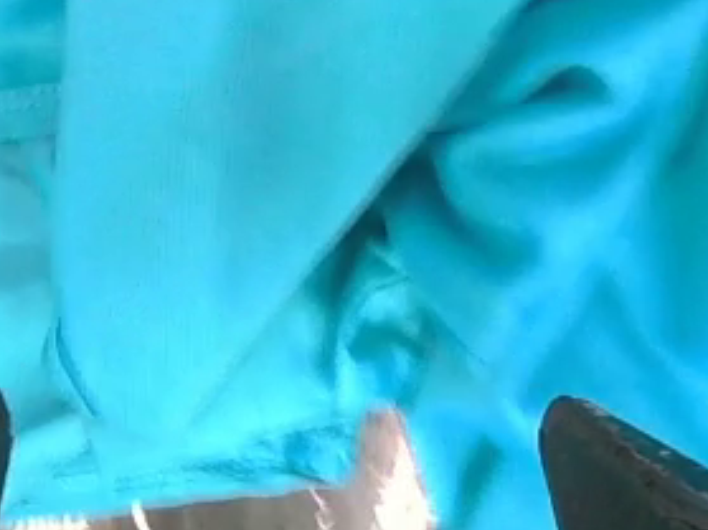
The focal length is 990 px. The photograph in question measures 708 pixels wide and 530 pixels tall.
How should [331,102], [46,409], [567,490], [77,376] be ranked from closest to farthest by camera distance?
1. [567,490]
2. [331,102]
3. [77,376]
4. [46,409]

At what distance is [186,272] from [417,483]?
11.1cm

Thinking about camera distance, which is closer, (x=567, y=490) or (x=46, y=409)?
(x=567, y=490)

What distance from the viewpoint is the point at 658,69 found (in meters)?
0.222

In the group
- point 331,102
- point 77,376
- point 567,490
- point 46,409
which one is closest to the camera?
point 567,490

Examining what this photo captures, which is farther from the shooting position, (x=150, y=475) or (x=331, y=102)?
(x=150, y=475)

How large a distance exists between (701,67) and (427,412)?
0.117 meters

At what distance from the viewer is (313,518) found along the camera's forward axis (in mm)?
306

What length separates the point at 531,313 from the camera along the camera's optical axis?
23.6cm

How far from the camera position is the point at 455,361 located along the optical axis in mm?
268

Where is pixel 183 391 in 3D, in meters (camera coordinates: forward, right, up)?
(0.256, -0.045, -0.033)

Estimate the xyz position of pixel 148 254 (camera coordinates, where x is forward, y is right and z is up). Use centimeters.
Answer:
(23.5, -5.0, 0.2)

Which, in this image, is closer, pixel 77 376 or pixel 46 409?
pixel 77 376

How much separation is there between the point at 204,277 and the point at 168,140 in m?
0.036

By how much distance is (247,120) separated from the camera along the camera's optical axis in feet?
0.740

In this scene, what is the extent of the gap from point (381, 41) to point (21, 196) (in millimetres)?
124

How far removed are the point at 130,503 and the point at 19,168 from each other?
0.107 metres

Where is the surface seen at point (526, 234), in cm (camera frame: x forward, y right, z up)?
(23.0, 3.9, 0.7)

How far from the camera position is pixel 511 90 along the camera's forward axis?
228 millimetres

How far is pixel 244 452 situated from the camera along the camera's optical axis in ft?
0.971

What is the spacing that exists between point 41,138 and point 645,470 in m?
0.209

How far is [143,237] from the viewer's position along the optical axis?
0.764ft

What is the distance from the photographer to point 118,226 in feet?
0.756
